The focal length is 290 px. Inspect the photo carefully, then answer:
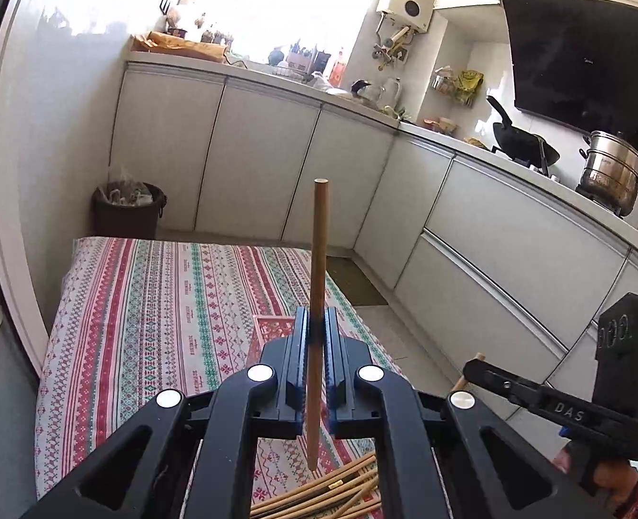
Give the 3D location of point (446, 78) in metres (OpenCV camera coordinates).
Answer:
(0.723, -1.006, 1.314)

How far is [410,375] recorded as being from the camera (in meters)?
0.945

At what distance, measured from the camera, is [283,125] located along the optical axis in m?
1.066

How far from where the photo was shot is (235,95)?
933 mm

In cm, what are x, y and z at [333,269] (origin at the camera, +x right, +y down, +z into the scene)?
(7.3, 4.9, 144.0)

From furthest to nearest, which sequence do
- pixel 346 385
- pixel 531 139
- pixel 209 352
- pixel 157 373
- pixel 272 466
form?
pixel 531 139, pixel 209 352, pixel 157 373, pixel 272 466, pixel 346 385

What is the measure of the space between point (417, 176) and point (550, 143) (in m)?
0.747

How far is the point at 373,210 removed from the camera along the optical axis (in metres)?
1.408

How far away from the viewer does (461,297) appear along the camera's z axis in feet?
3.049

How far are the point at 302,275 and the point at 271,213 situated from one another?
2.067 ft

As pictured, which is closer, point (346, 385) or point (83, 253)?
point (346, 385)

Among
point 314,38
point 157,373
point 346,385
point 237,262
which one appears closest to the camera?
point 346,385

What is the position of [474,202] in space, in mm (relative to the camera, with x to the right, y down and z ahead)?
(533, -188, 891)

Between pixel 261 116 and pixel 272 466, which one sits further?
pixel 261 116

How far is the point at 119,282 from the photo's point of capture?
45.6 centimetres

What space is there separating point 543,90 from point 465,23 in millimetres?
652

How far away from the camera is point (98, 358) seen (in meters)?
0.316

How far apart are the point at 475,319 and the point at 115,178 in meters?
1.381

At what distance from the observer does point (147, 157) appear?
0.929 meters

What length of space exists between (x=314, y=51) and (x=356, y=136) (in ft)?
2.252

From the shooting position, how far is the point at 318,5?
4.279ft

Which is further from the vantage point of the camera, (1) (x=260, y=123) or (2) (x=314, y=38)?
(2) (x=314, y=38)

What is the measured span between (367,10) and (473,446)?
2001 millimetres
